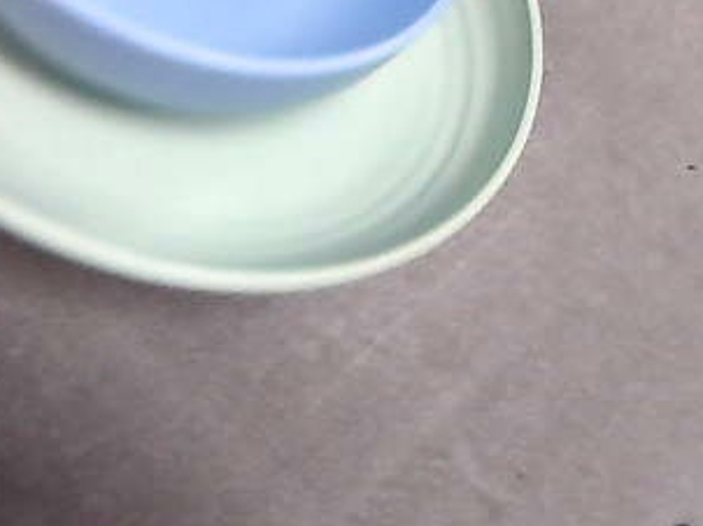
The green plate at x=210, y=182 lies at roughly 35.5 centimeters from the camera.
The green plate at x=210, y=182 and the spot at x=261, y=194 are 1.7 centimeters apart.
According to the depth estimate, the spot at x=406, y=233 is 35.0 centimeters from the camera.
